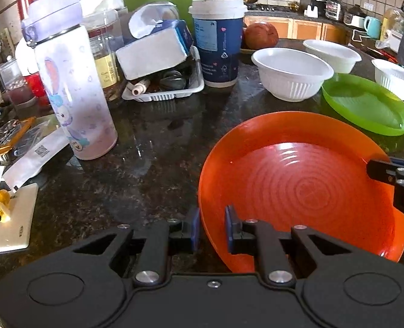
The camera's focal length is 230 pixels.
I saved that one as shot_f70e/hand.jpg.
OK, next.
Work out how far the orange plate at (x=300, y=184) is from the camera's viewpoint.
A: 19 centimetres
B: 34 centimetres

A

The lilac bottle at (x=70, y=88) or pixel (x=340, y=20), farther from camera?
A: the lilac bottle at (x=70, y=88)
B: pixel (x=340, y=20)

B

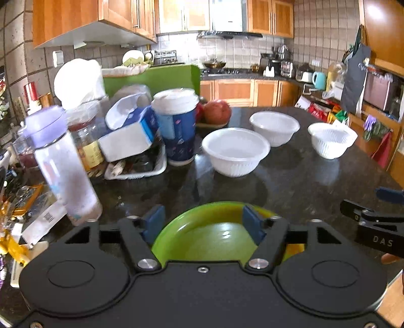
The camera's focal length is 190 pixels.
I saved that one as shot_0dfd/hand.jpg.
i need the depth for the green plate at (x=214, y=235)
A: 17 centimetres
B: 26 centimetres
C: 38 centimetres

B

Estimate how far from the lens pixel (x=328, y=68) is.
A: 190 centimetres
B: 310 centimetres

A

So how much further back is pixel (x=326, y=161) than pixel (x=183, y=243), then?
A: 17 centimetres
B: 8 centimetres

A

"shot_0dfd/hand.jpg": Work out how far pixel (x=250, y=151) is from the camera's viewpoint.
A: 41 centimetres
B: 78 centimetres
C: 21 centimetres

A

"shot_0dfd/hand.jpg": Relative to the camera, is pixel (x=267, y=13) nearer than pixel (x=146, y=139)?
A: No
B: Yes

A

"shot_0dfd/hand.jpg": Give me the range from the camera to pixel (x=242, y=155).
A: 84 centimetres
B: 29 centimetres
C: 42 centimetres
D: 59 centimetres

C

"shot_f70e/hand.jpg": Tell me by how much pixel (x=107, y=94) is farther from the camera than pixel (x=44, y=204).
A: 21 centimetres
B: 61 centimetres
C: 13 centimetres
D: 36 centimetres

C

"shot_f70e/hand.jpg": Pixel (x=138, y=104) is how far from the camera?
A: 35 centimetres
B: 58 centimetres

A

